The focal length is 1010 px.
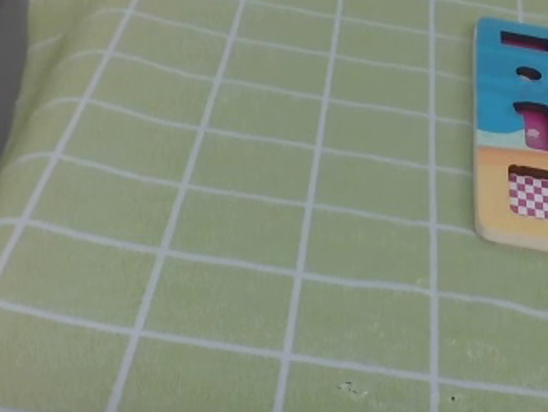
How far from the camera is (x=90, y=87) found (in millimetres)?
432

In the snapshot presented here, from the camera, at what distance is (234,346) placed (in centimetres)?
31.9

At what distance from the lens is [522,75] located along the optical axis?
0.484 meters

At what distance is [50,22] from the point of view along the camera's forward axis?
0.589 meters

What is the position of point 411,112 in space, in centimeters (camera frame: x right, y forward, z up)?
(6.1, 44.6, 4.2)

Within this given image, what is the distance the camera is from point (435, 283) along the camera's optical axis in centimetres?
35.4

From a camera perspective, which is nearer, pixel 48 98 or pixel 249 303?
pixel 249 303

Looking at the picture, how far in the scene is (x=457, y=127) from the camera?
0.440 m

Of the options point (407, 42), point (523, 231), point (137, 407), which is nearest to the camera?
point (137, 407)

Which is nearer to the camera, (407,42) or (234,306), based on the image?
(234,306)

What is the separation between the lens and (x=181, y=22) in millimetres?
488

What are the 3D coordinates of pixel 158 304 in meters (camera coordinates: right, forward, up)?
(-0.037, 0.331, -0.032)

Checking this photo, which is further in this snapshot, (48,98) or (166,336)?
(48,98)

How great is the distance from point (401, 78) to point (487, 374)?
0.615ft

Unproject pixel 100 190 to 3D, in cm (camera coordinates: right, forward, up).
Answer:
(-6.3, 37.7, 0.6)

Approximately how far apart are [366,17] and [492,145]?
4.88 inches

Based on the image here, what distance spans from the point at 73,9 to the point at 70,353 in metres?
0.317

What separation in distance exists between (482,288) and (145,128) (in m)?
0.150

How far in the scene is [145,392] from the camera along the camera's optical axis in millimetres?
300

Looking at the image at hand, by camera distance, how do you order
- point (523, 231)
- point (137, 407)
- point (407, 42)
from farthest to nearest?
point (407, 42) > point (523, 231) > point (137, 407)

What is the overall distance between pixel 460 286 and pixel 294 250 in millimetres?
61

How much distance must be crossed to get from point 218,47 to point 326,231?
0.453 feet

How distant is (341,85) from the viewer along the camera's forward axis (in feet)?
1.502
